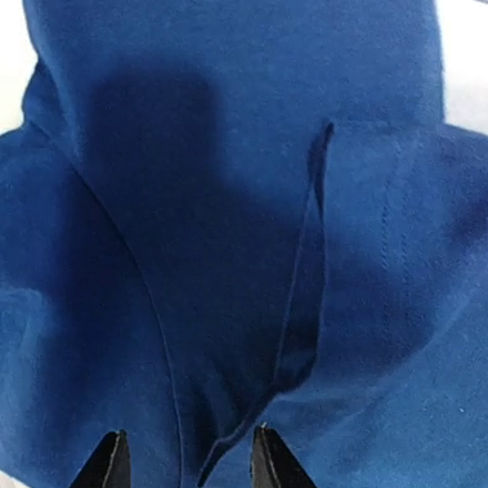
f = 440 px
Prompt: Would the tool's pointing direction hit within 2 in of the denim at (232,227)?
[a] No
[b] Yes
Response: b

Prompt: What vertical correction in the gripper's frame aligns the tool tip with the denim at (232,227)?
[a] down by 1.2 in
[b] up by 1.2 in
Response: b

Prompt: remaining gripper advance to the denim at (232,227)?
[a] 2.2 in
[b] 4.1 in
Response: a

